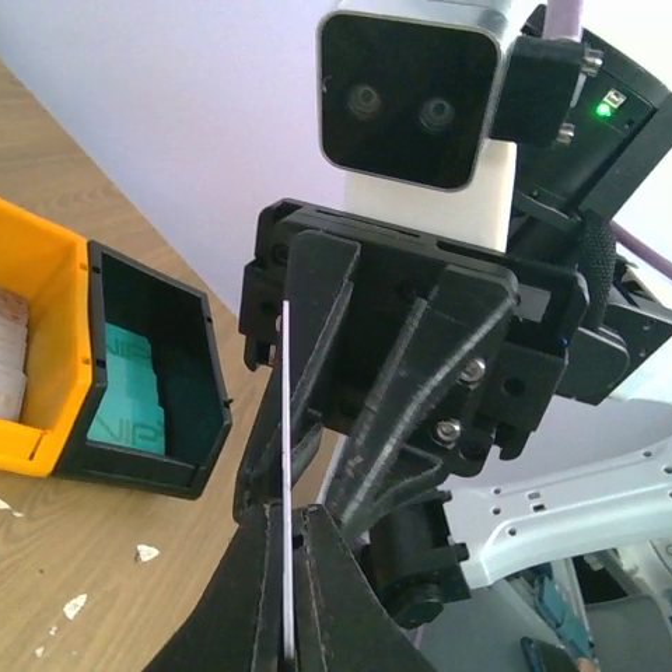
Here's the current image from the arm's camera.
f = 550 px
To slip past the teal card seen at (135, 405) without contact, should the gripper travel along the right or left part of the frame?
right
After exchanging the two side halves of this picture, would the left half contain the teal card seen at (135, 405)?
no
